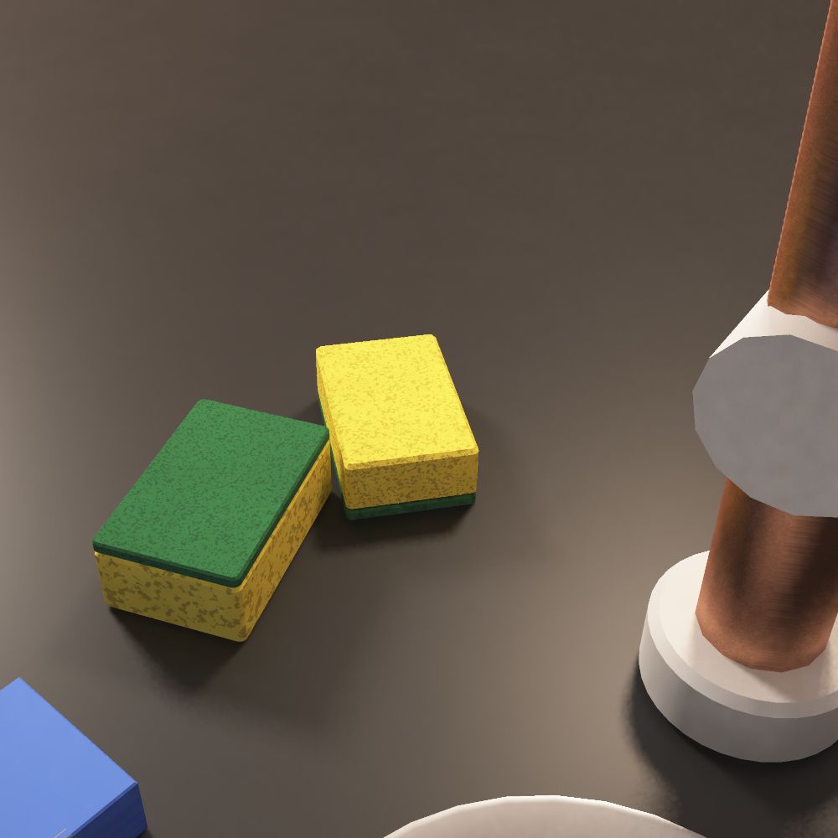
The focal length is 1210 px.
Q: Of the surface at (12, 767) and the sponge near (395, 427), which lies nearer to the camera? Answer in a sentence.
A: The nearer one is the surface at (12, 767).
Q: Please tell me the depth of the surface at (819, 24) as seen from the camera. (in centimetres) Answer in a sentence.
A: It's about 105.7 centimetres away.
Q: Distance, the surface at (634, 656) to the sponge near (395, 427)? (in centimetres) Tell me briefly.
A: approx 15.1 centimetres
